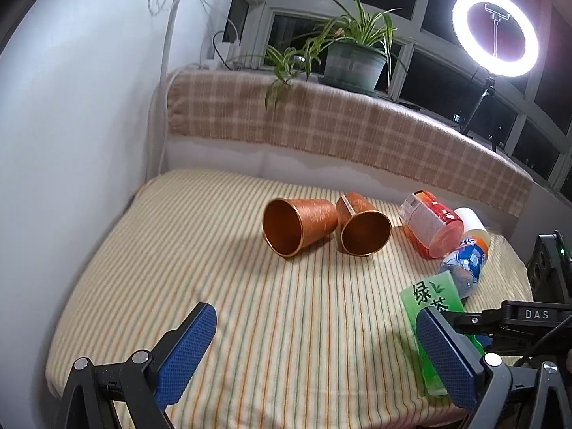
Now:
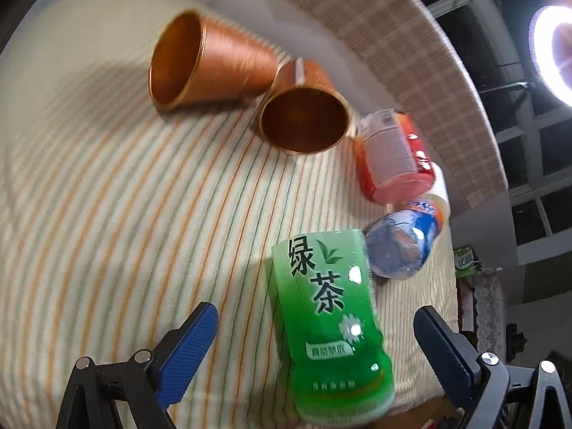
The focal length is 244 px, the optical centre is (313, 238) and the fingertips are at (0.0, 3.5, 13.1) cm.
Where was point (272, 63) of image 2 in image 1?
[332, 208]
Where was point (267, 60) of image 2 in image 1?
[329, 208]
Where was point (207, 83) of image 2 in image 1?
[309, 236]
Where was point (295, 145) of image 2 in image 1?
[367, 250]
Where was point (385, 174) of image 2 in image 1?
[428, 237]
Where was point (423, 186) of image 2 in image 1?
[457, 229]
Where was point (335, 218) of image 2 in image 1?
[411, 280]
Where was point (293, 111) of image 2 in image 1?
[356, 231]
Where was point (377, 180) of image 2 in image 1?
[426, 244]
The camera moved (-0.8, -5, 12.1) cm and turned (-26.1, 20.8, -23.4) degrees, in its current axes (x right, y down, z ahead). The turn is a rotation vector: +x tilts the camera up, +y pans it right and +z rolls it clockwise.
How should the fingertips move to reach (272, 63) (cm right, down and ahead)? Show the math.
Same point in image 1: (332, 208)
Lens distortion: too large to triangulate
Depth by eye ≈ 15.1 cm
Right of the camera ≈ -3.2 cm
Down from the camera ≈ -13.6 cm
From the fingertips = (right, down, depth) − fingertips = (-3.2, -13.6, 15.1) − (0.0, 3.5, 13.1) = (-3.2, -17.1, 2.0) cm
Is that point where the fingertips would close? no
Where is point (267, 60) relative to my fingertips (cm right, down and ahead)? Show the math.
Same point in image 1: (329, 208)
Lens distortion: too large to triangulate
Depth by eye ≈ 14.6 cm
Right of the camera ≈ -3.5 cm
Down from the camera ≈ -13.5 cm
From the fingertips = (right, down, depth) − fingertips = (-3.5, -13.5, 14.6) − (0.0, 3.5, 13.1) = (-3.5, -17.0, 1.5) cm
Is that point where the fingertips would close? no
